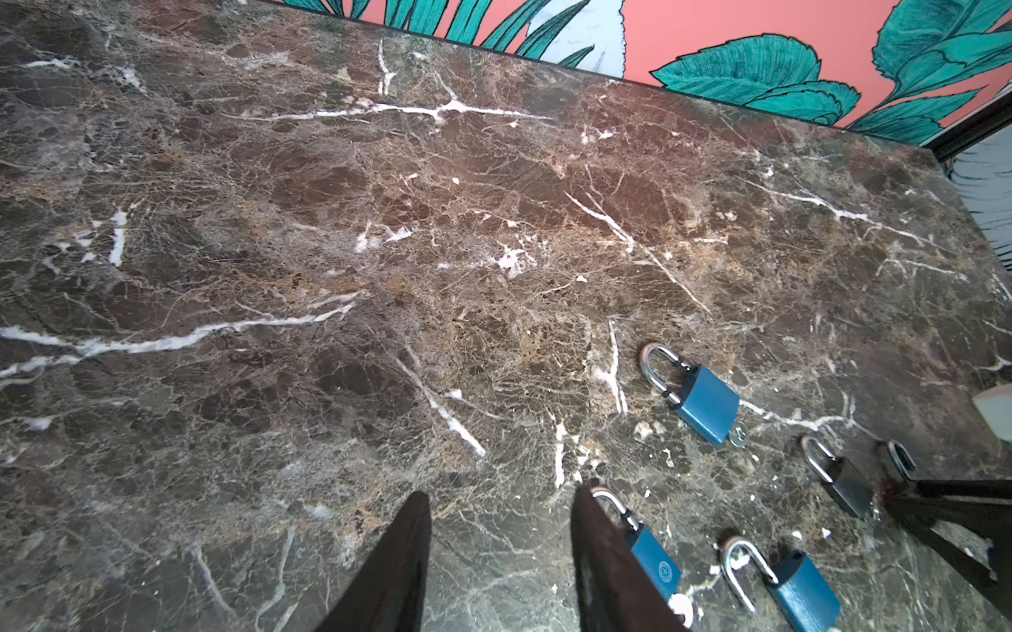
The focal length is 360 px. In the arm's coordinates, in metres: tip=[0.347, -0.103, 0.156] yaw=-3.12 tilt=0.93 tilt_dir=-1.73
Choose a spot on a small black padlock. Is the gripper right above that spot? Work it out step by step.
Small black padlock: pixel (845, 481)
Going straight down, the gripper lands at: (435, 497)
Gap right in the picture ~ 0.321 m
Gap up in the picture ~ 0.008 m
Picture right, in the arm's axes = (cos(yaw), sin(yaw)) = (cos(-3.12), sin(-3.12)) = (-1.000, -0.022)
Picture up, in the arm's axes = (-sin(yaw), cos(yaw)) = (0.022, -1.000)
Move = gap right * picture right + gap up * picture up = 0.321 * (-1.000, -0.022) + 0.008 * (0.022, -1.000) = (-0.321, -0.015) m
Target = tip + move = (0.347, -0.103) + (-0.321, -0.015) = (0.026, -0.118) m
Distance to move = sqrt((-0.321)**2 + (-0.015)**2) = 0.321 m
Lined up (within 0.02 m)? 0.321 >= 0.02, so no
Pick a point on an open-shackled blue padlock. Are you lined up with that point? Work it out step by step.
Open-shackled blue padlock: pixel (651, 556)
Going straight down, the gripper lands at: (435, 497)
Gap right in the picture ~ 0.136 m
Gap up in the picture ~ -0.032 m
Picture right, in the arm's axes = (cos(yaw), sin(yaw)) = (cos(-3.12), sin(-3.12)) = (-1.000, -0.022)
Picture up, in the arm's axes = (-sin(yaw), cos(yaw)) = (0.022, -1.000)
Move = gap right * picture right + gap up * picture up = 0.136 * (-1.000, -0.022) + (-0.032) * (0.022, -1.000) = (-0.137, 0.029) m
Target = tip + move = (0.347, -0.103) + (-0.137, 0.029) = (0.210, -0.074) m
Distance to move = sqrt((-0.137)**2 + 0.029**2) = 0.140 m
Lined up (within 0.02 m)? 0.140 >= 0.02, so no
